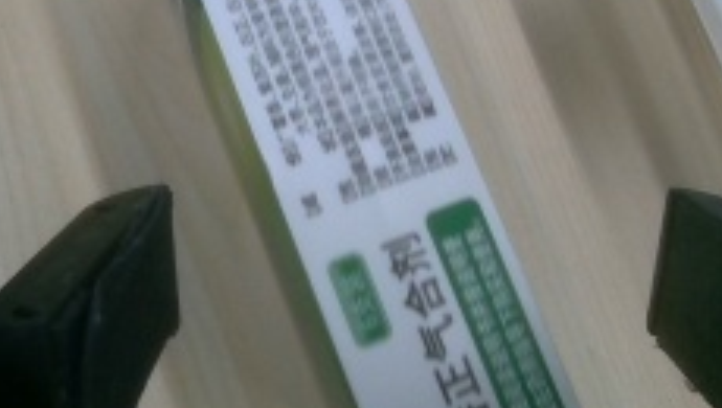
The depth of the spot at (645, 406) exceeds that of the spot at (61, 349) by 122 millimetres.
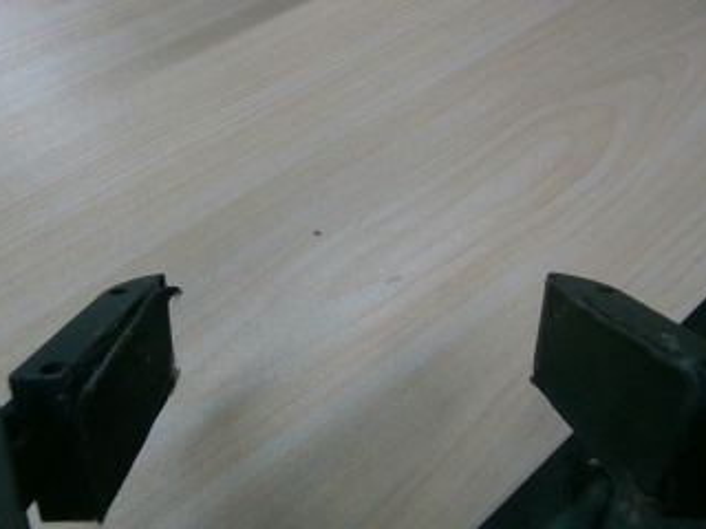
The depth of the spot at (351, 223) exceeds that of the spot at (601, 393) by 68 millimetres.
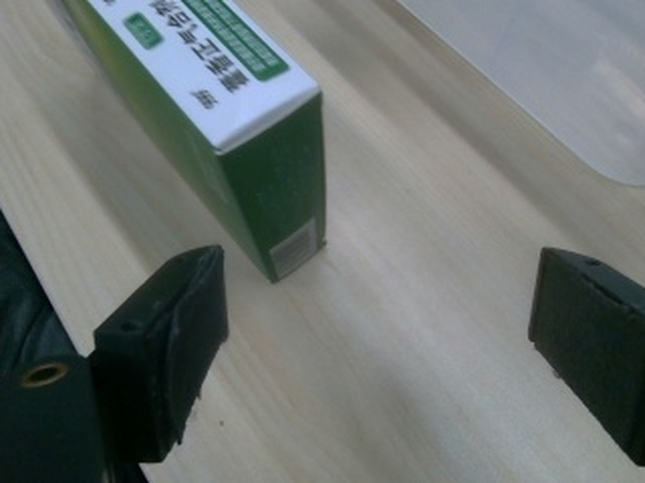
The depth of the spot at (339, 308) exceeds that of the spot at (285, 206) by 46 millimetres.
